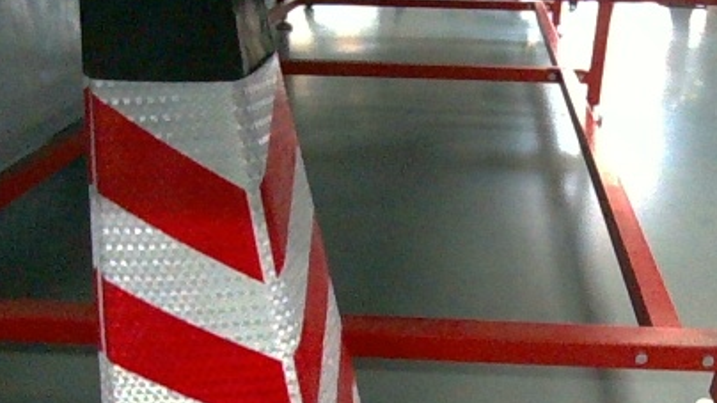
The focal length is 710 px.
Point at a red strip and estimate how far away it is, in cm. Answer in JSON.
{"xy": [146, 178], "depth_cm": 46.8}
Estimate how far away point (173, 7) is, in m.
0.43
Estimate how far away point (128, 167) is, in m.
0.47
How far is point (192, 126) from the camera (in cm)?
45.5
